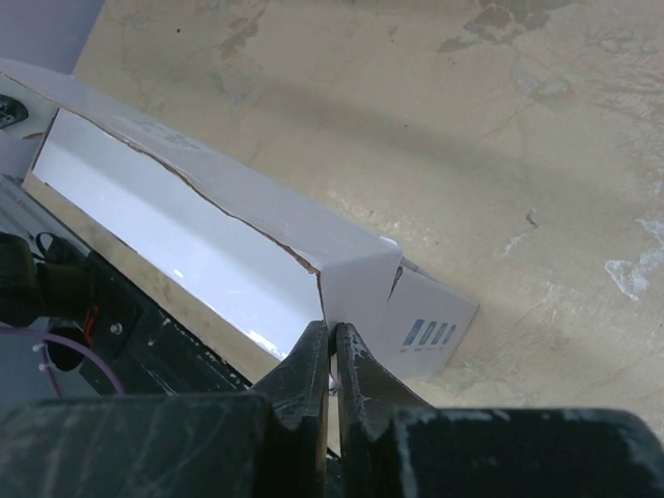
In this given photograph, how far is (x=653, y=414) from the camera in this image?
0.297m

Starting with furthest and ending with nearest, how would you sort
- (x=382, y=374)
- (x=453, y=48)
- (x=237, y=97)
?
(x=237, y=97), (x=453, y=48), (x=382, y=374)

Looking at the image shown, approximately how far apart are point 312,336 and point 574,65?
0.351 meters

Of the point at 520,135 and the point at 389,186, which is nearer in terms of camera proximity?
the point at 520,135

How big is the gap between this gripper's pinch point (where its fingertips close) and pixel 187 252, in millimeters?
102

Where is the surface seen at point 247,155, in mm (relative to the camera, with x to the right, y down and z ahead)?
(-92, -102, 494)

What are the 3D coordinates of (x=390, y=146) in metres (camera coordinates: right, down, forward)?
(0.054, -0.094, 0.417)

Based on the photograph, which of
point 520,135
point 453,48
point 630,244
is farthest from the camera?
point 453,48

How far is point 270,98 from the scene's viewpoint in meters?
0.492

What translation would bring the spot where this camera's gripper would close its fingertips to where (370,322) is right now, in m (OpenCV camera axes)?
(0.015, 0.001, 0.033)

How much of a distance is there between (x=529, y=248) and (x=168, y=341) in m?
0.383

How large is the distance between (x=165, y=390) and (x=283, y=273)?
1.204ft

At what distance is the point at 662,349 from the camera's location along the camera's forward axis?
30.0 centimetres

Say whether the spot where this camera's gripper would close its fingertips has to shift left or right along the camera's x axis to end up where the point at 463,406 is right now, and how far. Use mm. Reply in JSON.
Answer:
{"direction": "right", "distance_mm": 103}

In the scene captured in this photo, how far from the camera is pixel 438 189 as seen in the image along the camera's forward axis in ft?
1.280

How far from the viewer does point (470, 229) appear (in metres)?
0.372

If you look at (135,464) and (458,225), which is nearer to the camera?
(135,464)

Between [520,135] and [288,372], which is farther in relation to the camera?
[520,135]

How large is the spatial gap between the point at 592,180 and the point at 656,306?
0.332 feet

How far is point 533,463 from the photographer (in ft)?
0.098

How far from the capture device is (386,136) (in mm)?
421

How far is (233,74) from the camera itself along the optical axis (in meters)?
0.523

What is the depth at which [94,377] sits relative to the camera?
1.761 feet

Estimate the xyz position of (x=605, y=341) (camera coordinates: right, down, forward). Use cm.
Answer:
(19.6, 6.7, 31.6)

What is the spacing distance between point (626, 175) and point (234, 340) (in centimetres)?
37.7

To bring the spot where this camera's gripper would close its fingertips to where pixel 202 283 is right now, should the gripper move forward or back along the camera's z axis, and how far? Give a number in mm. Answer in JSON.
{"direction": "forward", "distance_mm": 63}

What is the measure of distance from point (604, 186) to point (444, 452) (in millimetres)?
365
